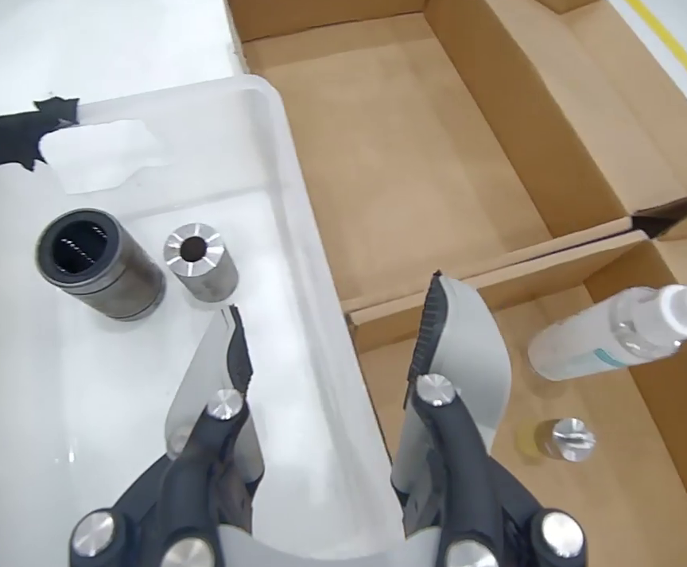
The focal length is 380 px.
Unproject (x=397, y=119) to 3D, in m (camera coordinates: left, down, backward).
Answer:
(-0.047, -0.150, -0.357)

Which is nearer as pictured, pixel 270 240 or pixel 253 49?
pixel 270 240

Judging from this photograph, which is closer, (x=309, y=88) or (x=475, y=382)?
(x=475, y=382)

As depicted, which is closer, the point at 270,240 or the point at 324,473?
the point at 324,473

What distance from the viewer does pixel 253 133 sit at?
0.882ft

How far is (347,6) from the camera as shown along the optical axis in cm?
38.6

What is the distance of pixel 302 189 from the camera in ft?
0.687

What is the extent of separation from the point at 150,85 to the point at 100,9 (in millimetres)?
133

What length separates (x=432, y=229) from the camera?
0.315 meters

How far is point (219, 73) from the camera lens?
0.373m

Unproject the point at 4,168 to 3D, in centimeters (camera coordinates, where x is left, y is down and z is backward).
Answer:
(21.3, -7.2, -23.2)

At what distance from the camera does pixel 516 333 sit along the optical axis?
11.21 inches

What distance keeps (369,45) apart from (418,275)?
253mm

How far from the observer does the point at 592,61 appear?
0.435 meters

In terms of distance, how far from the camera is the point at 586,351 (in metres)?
0.216

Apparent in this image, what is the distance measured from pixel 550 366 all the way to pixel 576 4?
47.1 cm

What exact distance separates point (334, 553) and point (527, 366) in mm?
186

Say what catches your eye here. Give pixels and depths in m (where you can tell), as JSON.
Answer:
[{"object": "dark cylindrical bearing", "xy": [92, 266]}, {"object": "small silver bushing", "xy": [198, 258], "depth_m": 0.255}, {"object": "white spray bottle", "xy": [627, 335], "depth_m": 0.189}]
